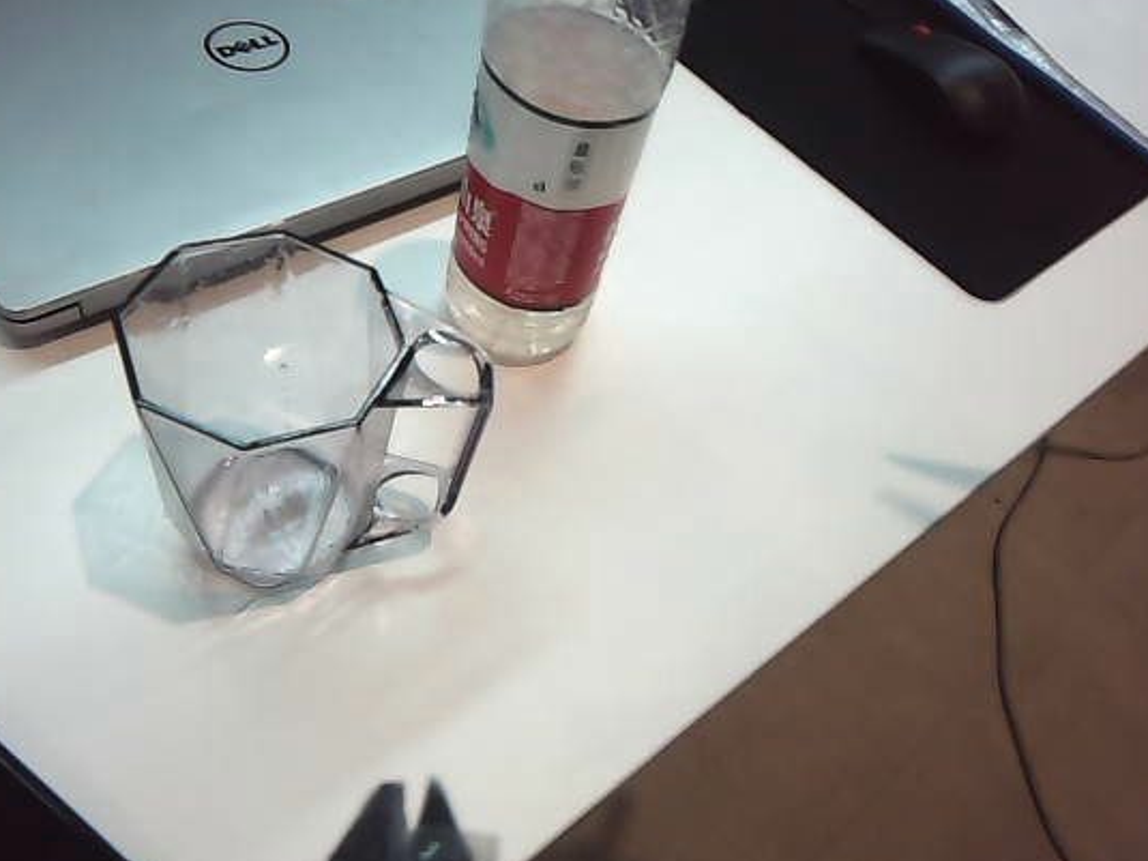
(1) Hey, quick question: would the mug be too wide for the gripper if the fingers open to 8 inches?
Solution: No.
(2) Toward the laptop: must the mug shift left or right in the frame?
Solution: left
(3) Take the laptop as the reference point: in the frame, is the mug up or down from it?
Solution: down
